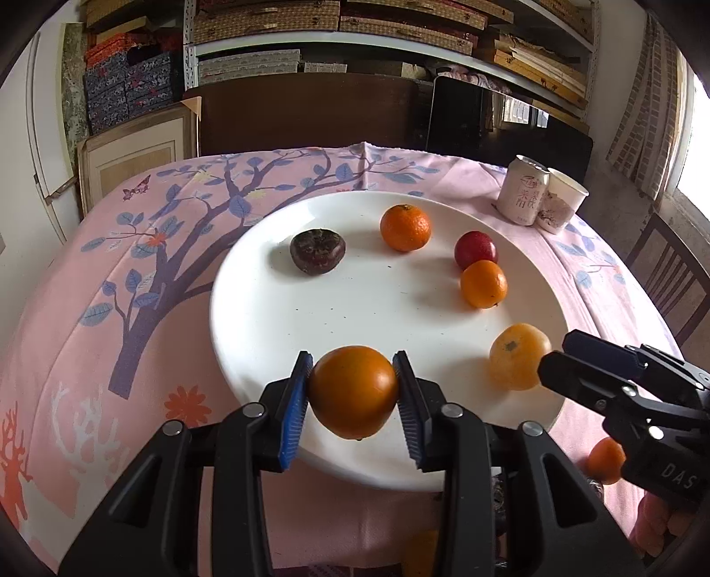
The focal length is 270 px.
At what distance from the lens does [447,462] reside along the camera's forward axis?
6.3 cm

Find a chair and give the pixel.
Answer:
(666, 275)

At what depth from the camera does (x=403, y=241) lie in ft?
0.731

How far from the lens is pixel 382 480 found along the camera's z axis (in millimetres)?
89

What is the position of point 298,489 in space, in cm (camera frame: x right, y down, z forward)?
(-2.7, 10.1, 11.1)

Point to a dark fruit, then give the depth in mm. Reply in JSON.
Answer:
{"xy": [317, 251], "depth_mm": 198}

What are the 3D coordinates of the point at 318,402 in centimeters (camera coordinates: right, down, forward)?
(-1.2, 4.2, 9.7)

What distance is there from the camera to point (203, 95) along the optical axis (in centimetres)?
70.4

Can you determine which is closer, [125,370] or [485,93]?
[125,370]

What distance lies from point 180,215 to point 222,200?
56 millimetres

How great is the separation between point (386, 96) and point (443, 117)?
221mm

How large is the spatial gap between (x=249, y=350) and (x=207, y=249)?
137mm

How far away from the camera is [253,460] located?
5.8 centimetres

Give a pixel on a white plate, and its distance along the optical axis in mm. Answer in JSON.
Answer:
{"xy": [377, 311], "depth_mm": 192}

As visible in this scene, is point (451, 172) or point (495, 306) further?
point (451, 172)

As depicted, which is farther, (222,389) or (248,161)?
(248,161)

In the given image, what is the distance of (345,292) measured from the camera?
0.201 metres

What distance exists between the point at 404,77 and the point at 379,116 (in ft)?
0.724

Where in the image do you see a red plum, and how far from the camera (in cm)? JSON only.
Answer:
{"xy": [476, 250], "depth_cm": 20.5}

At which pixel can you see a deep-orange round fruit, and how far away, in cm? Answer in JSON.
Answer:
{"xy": [353, 391], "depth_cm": 9.2}

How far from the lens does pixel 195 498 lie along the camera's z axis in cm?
5.1

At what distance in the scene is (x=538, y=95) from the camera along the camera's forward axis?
78.3cm
